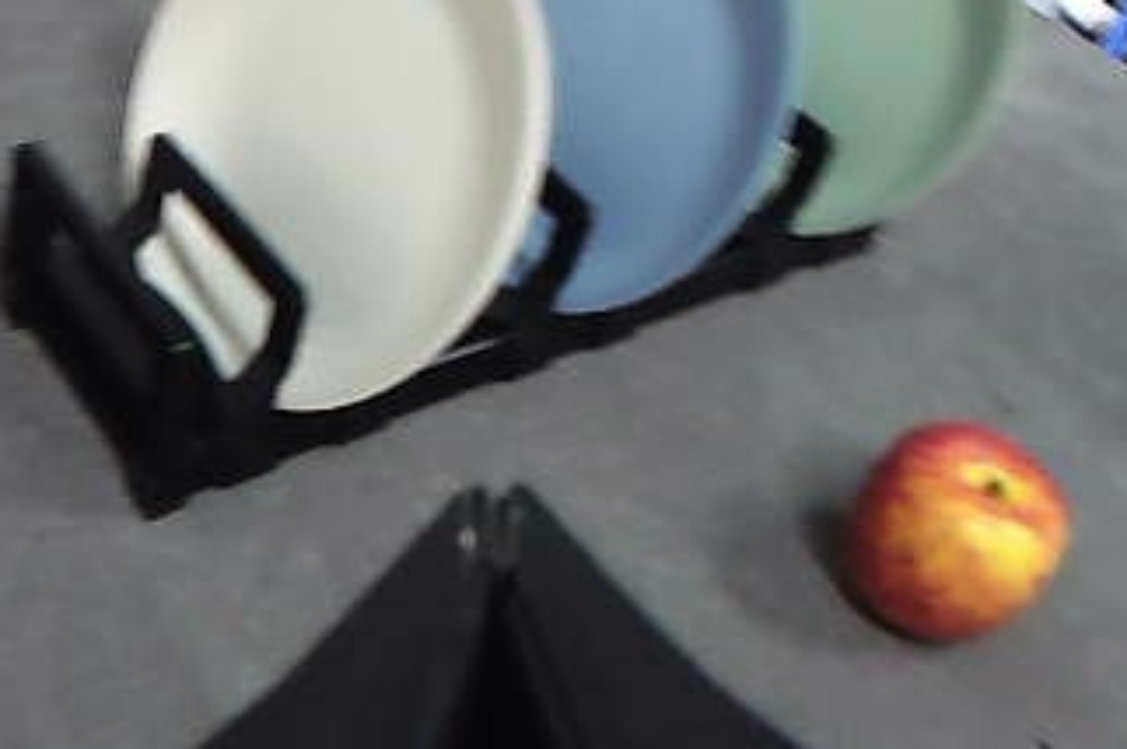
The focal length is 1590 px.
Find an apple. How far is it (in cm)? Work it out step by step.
Pixel: (957, 533)
Edge pixels: (886, 624), (1021, 445)
Span in the image = √((1021 - 886)² + (624 - 445)²) = 224 px
Actual span ≈ 8.3 cm
Depth = focal length × actual span / span in the image = 1590 × 8.3 / 224 = 58.9 cm
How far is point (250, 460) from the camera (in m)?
0.567
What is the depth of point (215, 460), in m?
0.556
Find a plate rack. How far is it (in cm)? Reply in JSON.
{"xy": [131, 320], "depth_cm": 52.7}
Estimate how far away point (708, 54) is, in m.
0.645
